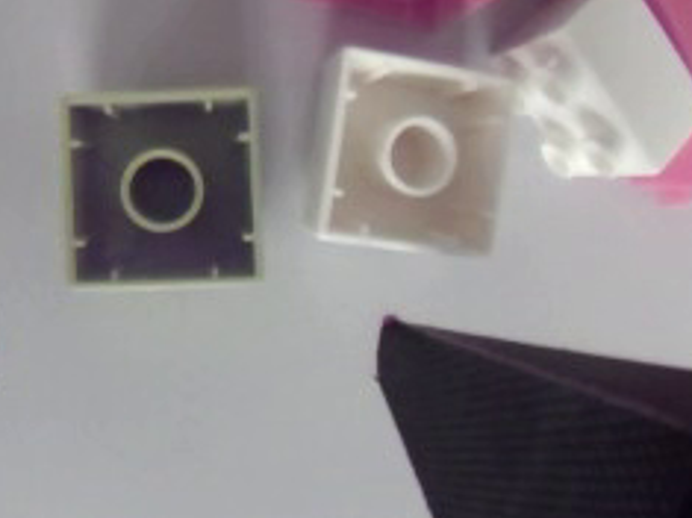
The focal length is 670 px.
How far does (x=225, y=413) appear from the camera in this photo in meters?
0.132

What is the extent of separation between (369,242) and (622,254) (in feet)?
0.229

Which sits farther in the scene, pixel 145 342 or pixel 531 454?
pixel 145 342

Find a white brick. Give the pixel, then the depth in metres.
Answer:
(419, 151), 0.113 metres

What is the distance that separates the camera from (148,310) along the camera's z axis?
0.415 feet

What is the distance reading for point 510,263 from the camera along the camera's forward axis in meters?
0.141

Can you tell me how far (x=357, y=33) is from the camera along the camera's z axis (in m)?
0.128

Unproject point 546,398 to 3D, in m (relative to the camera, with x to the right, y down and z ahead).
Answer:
(0.022, 0.015, 0.070)

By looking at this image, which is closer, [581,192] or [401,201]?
[401,201]

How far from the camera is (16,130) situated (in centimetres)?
11.6

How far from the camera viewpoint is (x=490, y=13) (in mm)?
133

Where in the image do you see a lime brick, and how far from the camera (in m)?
[157, 189], 0.104 m

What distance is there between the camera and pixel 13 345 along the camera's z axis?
12.2 cm

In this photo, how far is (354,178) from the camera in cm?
11.2

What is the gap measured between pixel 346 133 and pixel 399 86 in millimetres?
12

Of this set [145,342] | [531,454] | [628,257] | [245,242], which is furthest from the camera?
[628,257]

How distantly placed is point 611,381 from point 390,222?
0.181 ft

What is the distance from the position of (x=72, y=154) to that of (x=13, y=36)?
0.038 metres

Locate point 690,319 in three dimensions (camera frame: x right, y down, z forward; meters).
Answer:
(0.088, 0.018, 0.155)
